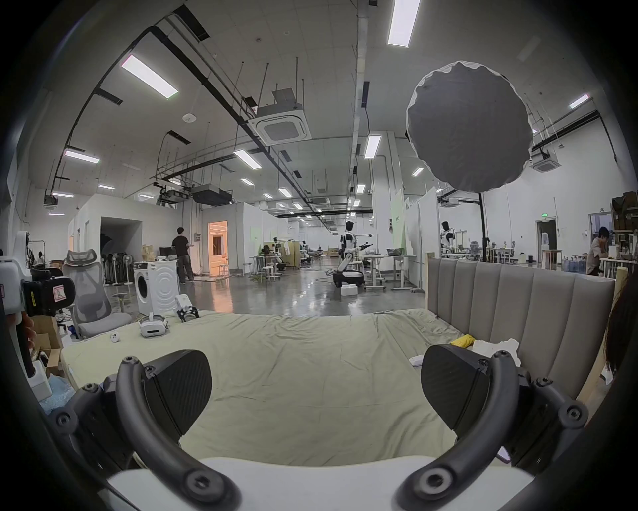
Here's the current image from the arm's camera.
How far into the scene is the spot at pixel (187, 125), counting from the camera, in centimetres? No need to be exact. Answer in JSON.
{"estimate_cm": 429}

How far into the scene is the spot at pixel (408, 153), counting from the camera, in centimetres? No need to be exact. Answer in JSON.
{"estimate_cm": 621}

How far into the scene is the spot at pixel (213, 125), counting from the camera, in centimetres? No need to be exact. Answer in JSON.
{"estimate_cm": 466}

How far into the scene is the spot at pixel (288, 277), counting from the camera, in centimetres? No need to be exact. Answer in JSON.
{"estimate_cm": 631}

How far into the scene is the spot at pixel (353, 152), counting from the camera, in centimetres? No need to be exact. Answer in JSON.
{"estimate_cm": 579}

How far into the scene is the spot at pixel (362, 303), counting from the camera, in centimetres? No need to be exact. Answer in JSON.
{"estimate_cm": 308}

